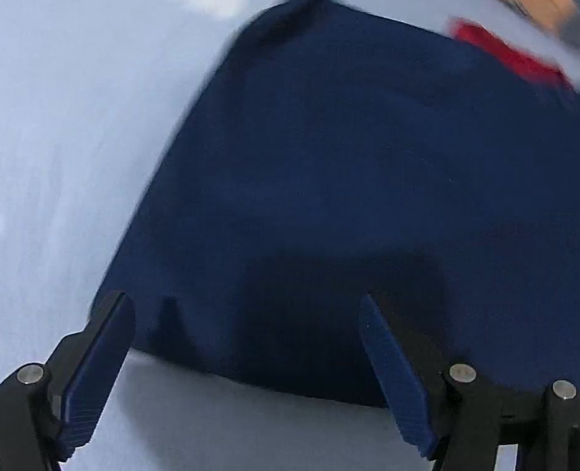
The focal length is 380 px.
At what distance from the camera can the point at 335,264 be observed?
17.9 centimetres

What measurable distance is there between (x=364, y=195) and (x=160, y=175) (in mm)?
107

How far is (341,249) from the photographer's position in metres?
0.18

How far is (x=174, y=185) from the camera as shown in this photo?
176 mm

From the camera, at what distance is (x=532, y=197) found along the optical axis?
0.747 ft

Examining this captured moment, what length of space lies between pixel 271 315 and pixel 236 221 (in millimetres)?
47

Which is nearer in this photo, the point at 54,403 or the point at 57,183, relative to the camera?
the point at 54,403

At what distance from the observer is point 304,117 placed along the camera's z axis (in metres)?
0.22

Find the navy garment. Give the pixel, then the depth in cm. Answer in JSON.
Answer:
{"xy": [421, 187], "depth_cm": 21.4}

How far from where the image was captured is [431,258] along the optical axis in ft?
0.63

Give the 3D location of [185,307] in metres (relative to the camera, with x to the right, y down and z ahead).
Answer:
(-0.042, 0.030, 0.151)

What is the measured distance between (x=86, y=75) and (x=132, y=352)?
0.19m

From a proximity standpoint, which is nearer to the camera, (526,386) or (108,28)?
(526,386)

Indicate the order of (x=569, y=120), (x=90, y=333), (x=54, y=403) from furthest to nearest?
(x=569, y=120) → (x=90, y=333) → (x=54, y=403)

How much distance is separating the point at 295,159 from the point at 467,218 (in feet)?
0.35

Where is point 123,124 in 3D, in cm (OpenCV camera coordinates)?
(-10.1, -6.7, 21.0)

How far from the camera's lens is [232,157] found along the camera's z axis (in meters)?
0.19

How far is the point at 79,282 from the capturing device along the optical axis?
0.542 ft
